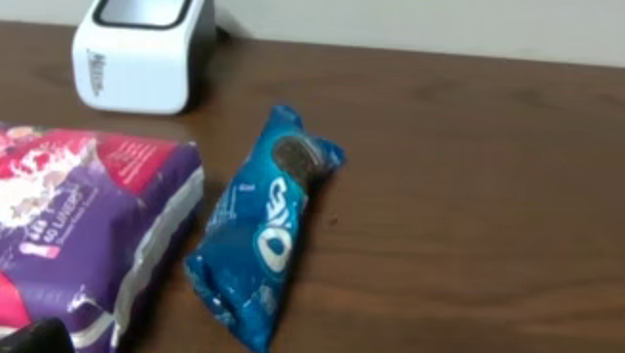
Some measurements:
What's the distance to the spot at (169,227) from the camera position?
34.3 cm

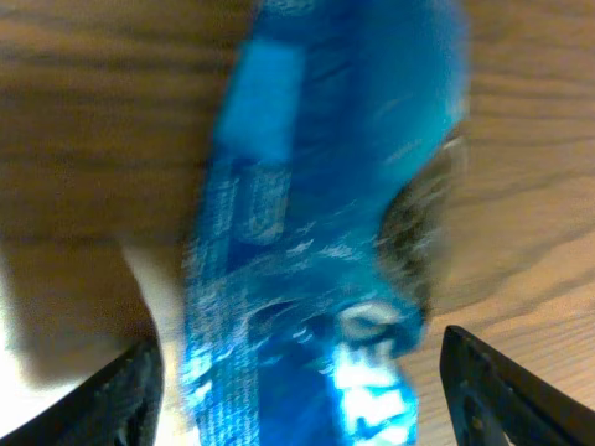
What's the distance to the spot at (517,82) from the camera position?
11.9 cm

